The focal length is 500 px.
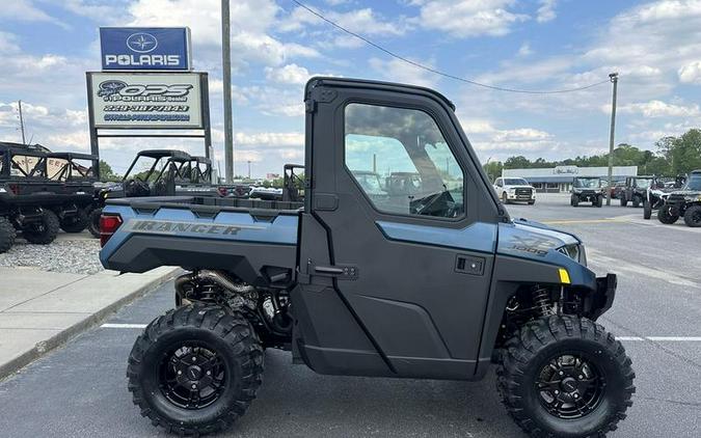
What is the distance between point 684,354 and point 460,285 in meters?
3.28

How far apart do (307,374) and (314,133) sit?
2215 mm

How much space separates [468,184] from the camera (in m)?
3.00

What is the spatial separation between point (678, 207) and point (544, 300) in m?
17.9

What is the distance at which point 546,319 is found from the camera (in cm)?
314

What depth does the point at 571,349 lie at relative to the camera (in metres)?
3.02

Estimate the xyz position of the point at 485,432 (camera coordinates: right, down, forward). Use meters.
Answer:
(0.90, 1.42, 3.30)

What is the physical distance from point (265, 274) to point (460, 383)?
198 cm

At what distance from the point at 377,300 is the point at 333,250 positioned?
0.40 m

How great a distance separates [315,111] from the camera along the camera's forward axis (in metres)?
2.99

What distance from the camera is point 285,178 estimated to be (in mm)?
8992

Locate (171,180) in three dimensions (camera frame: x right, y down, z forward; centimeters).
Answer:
(-452, -99, 1259)

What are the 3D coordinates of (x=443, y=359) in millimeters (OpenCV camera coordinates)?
(574, 864, 3055)

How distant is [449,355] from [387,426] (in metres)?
0.75

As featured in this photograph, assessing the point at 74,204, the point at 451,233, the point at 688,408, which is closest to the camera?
the point at 451,233

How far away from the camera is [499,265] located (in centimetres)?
298

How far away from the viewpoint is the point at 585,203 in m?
35.2

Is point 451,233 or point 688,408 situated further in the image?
point 688,408

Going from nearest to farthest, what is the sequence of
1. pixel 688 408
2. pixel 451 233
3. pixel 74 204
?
pixel 451 233, pixel 688 408, pixel 74 204

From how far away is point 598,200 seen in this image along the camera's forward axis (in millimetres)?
30969

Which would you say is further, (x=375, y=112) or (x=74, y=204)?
(x=74, y=204)

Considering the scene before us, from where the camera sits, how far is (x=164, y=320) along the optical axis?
126 inches

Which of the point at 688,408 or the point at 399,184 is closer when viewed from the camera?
the point at 399,184
